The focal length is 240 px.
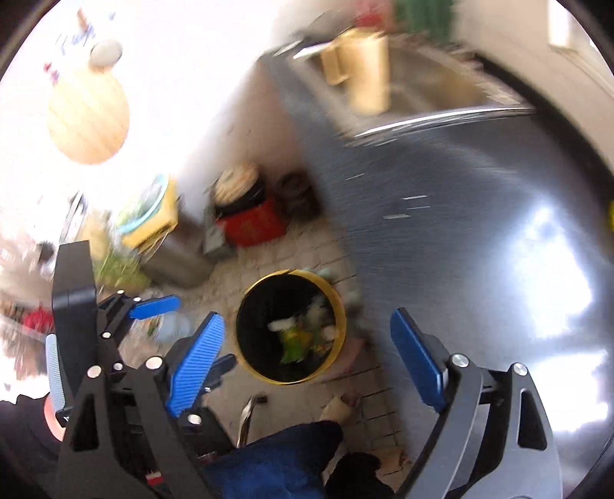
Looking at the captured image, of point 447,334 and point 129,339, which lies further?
point 129,339

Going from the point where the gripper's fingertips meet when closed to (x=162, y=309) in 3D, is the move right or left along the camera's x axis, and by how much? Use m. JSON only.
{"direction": "left", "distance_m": 0.155}

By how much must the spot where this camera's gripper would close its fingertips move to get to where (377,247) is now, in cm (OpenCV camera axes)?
(6.1, -4.1, 7.9)

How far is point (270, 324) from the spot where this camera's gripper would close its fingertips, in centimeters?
53.5

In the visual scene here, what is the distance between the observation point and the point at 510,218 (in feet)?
0.591

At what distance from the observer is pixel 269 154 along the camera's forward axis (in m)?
1.029

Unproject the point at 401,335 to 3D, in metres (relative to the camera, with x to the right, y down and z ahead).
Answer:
(0.043, 0.039, 0.099)

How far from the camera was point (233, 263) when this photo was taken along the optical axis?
46.53 inches

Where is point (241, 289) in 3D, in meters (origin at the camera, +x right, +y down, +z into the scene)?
(-0.325, 0.183, 1.103)

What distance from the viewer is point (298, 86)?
38.5 cm

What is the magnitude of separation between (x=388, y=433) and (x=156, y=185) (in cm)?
135.0

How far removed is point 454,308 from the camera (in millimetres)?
167

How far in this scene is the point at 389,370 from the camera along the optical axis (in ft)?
0.533

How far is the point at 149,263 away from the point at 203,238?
323mm

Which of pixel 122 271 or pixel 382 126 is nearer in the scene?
pixel 382 126

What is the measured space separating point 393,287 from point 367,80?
0.523 metres

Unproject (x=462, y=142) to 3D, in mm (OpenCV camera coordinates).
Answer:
(200, -142, 235)

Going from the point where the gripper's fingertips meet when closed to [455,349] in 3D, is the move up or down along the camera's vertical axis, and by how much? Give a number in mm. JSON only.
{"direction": "down", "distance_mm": 44}

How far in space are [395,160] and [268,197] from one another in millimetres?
789

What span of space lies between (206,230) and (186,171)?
0.319m

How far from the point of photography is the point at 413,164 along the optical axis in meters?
0.237

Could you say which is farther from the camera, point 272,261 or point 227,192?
point 272,261

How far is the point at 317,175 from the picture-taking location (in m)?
0.264

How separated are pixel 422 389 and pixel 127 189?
108.7cm

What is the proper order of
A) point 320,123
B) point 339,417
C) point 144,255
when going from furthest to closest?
point 144,255 > point 339,417 > point 320,123

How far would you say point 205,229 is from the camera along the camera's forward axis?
113.5cm

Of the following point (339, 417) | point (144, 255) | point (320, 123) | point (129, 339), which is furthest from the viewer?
point (129, 339)
